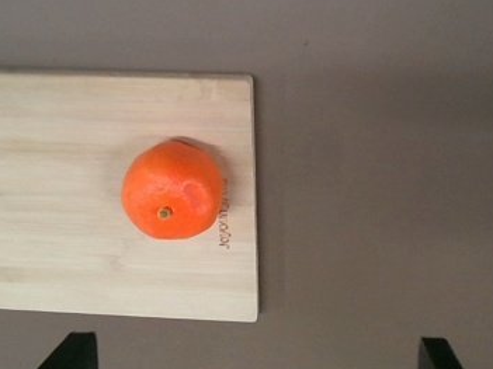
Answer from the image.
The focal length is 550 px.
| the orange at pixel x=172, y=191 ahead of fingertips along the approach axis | 0.22 m |
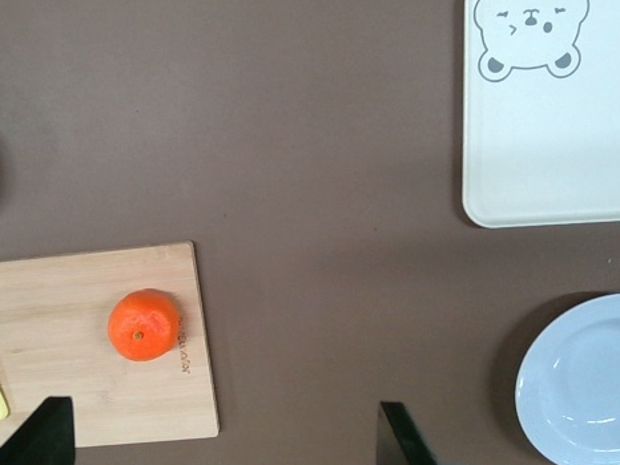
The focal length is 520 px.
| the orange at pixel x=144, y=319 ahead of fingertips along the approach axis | 0.36 m |
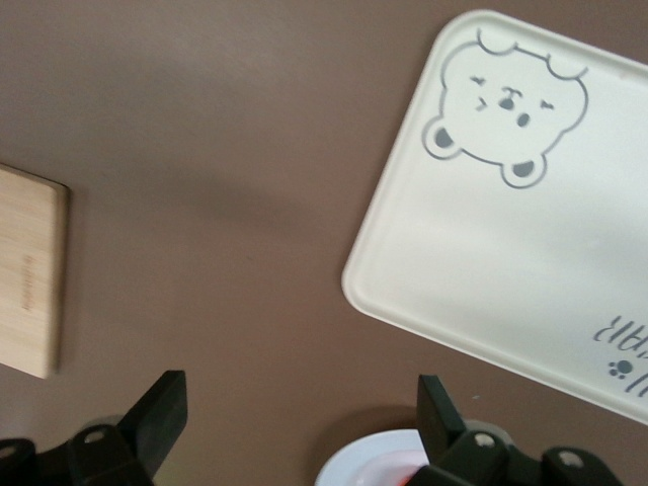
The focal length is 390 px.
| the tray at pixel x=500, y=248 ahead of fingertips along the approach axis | 0.19 m |
